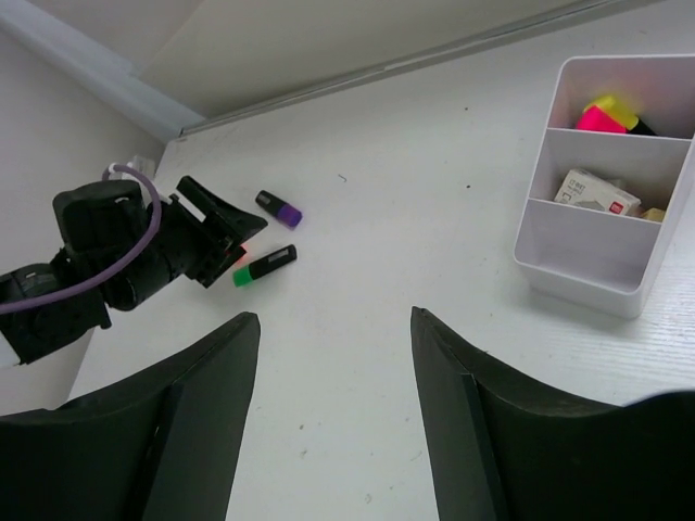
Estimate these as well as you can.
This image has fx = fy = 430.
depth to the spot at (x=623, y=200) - 32 centimeters
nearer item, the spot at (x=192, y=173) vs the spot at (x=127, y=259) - the spot at (x=127, y=259)
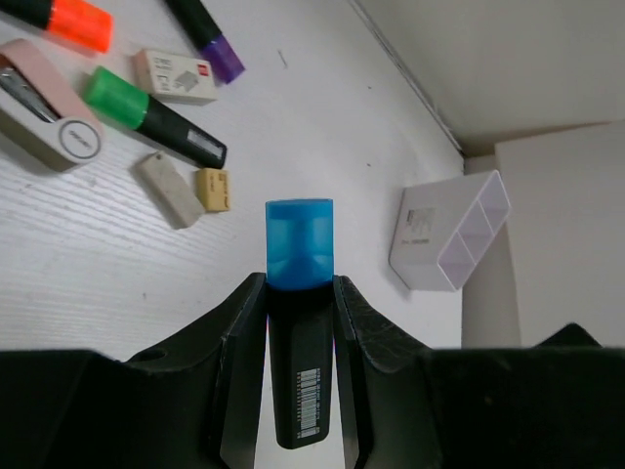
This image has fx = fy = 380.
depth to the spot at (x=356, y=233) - 48 centimeters
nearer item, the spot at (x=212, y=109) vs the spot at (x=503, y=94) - the spot at (x=212, y=109)
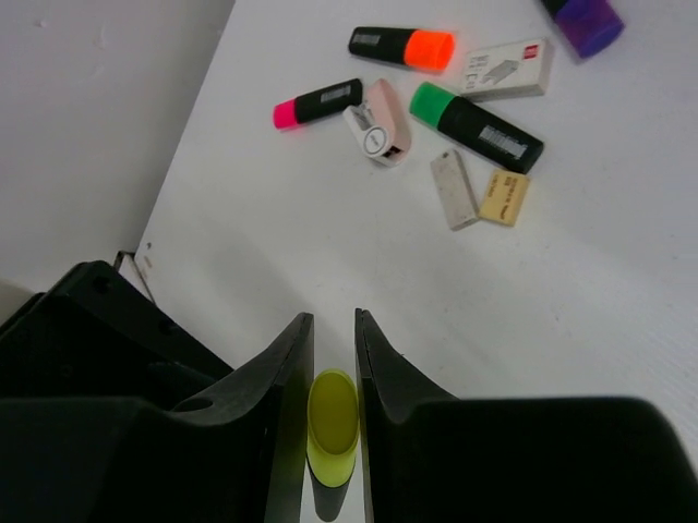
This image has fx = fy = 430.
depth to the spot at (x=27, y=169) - 54 centimeters
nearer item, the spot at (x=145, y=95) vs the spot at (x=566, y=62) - the spot at (x=566, y=62)
